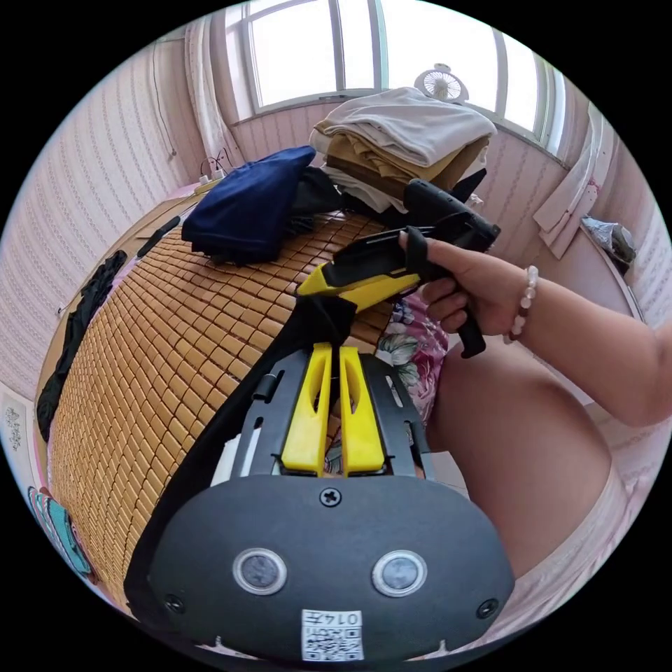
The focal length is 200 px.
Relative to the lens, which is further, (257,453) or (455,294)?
(455,294)

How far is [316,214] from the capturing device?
382 millimetres

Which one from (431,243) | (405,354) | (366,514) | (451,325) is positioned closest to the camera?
(366,514)

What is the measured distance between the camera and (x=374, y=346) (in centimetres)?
23.1

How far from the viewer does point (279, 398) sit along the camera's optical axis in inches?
3.19

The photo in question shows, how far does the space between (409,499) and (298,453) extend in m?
0.039

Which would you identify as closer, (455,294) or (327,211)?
(455,294)

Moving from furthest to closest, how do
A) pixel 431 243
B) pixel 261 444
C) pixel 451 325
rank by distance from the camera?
pixel 451 325 > pixel 431 243 > pixel 261 444

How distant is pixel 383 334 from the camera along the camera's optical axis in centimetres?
24.3

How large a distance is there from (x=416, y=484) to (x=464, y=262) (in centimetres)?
14.9

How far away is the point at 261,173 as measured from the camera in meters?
0.301

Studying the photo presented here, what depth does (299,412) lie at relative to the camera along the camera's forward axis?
0.252ft

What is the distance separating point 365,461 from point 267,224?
38.2 cm

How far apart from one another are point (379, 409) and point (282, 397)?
0.138ft

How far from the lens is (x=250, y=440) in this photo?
0.212 ft

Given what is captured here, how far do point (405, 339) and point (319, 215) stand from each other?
0.332 meters

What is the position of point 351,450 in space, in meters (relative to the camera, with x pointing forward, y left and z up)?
(0.064, -0.005, -0.038)

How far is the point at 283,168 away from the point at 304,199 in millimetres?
91

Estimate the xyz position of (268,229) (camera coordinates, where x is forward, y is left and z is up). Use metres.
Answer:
(0.308, 0.125, 0.202)

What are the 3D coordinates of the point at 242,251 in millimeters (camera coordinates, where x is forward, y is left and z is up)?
(313, 175, 166)

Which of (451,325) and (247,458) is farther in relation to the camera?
(451,325)

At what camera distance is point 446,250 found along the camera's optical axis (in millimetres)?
127

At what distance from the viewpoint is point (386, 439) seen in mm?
66
